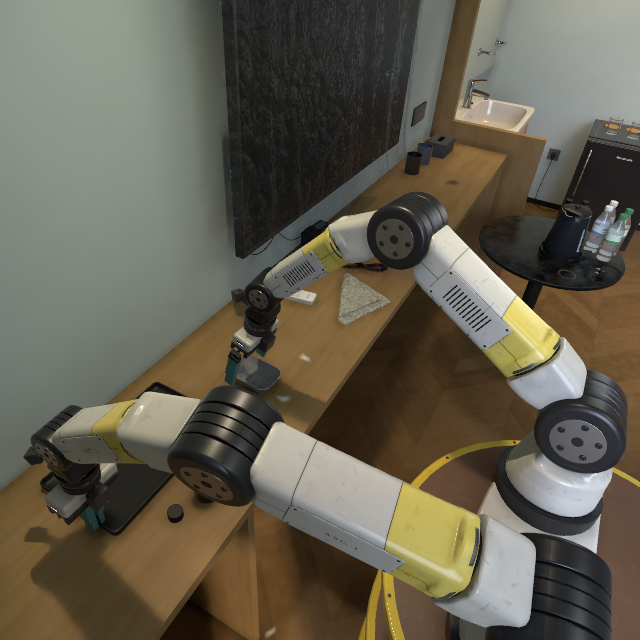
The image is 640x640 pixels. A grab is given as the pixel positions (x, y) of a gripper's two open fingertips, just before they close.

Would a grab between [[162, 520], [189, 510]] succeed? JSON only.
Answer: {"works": true}

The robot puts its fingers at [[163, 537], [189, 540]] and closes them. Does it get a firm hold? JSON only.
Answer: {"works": false, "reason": "misses"}

